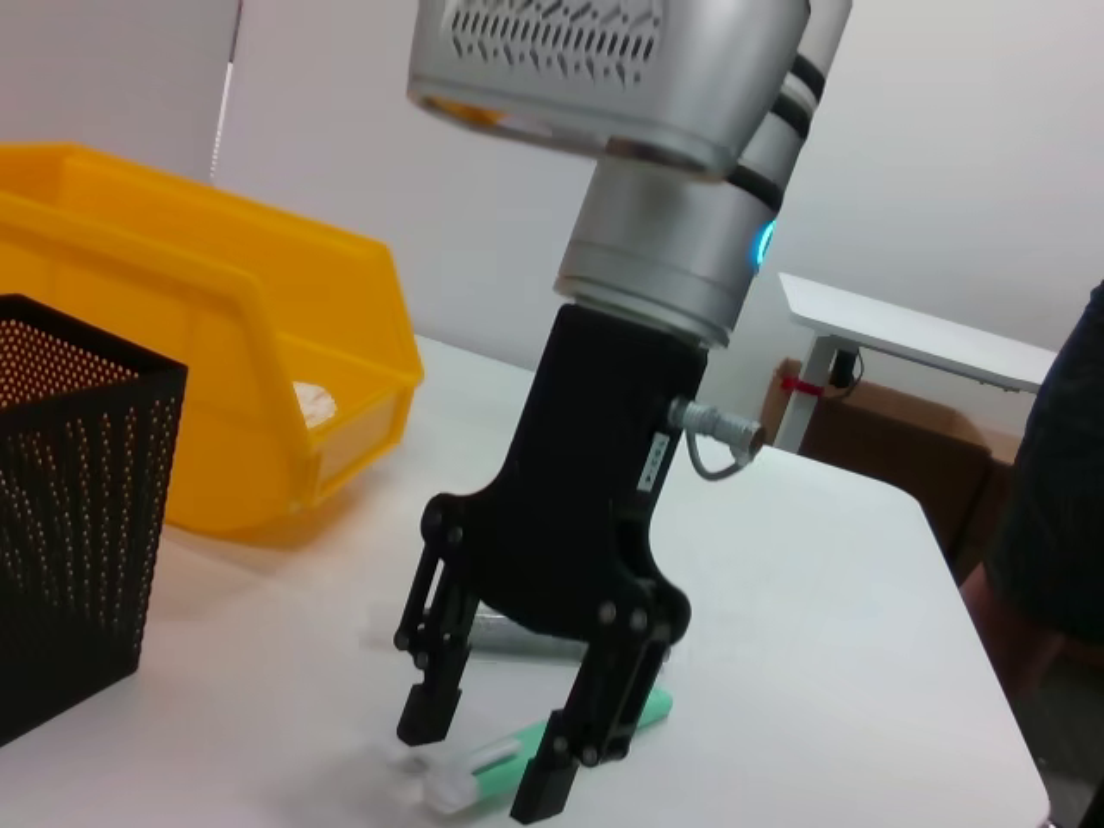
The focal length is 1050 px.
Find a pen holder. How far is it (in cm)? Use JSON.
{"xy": [90, 404], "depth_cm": 28.3}
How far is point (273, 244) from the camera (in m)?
0.526
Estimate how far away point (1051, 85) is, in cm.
255.4
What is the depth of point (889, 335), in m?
1.976
